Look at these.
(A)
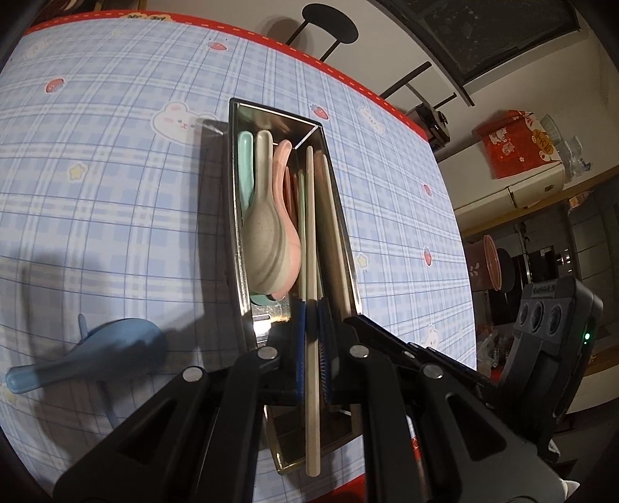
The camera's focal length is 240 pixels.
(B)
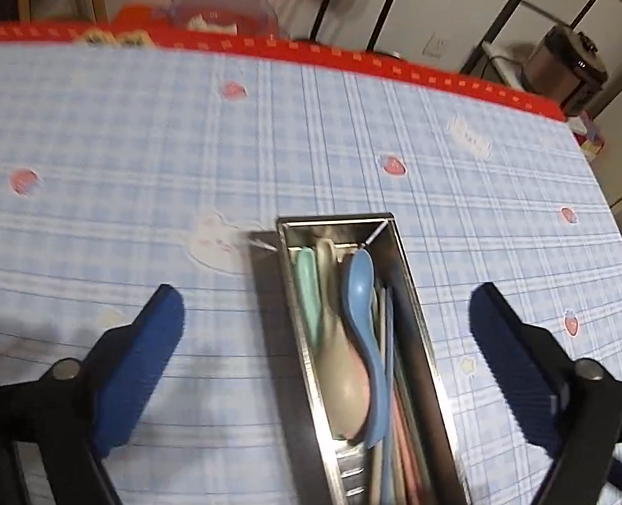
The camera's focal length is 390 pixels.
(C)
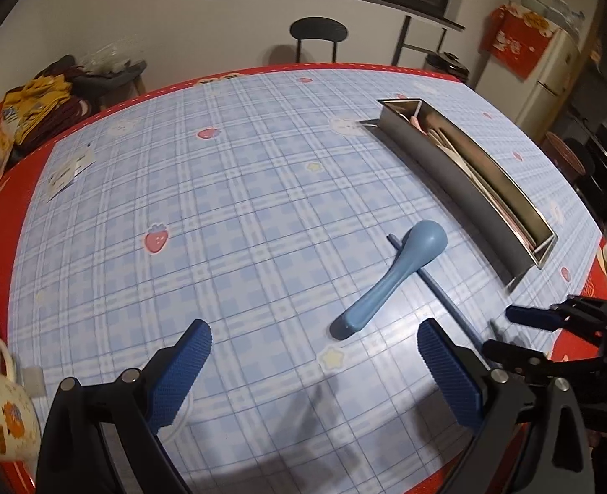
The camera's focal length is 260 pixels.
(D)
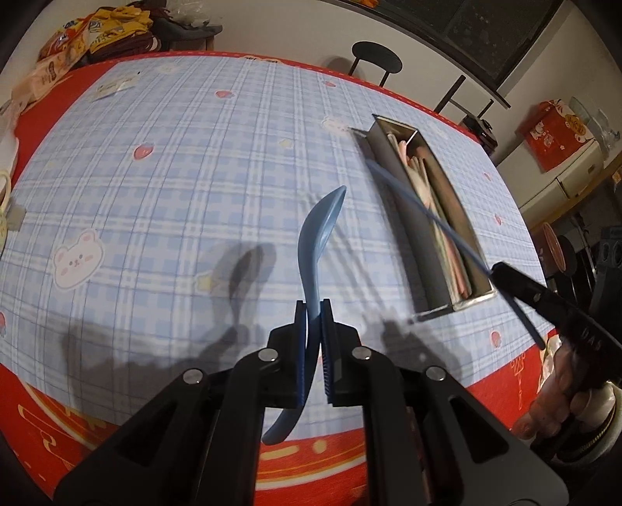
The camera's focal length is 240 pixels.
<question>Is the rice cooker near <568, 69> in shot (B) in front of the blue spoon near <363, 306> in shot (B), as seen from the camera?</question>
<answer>no</answer>
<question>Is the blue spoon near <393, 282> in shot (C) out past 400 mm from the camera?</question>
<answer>no</answer>
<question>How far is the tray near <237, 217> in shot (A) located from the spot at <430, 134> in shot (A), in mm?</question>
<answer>Best guess: 1265 mm.</answer>
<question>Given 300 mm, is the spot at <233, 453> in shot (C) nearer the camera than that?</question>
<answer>yes</answer>
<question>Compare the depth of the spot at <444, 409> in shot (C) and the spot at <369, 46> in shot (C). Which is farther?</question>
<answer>The spot at <369, 46> in shot (C) is farther.</answer>
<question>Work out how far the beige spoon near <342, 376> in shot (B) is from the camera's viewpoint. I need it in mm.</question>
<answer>257 mm.</answer>
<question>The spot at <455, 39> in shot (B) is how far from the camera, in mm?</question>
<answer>Roughly 1242 mm from the viewpoint.</answer>
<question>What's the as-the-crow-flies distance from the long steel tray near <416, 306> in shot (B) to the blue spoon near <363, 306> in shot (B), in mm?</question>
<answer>My estimate is 39 mm.</answer>
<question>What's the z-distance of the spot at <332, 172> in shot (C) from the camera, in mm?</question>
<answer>It's about 266 mm away.</answer>
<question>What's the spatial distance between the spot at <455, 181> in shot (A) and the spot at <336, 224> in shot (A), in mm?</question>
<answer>Best guess: 1805 mm.</answer>
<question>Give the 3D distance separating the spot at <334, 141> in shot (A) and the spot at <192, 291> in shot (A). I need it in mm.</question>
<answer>Best guess: 249 mm.</answer>
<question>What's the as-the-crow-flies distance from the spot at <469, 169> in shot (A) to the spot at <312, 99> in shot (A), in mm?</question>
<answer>About 1694 mm.</answer>
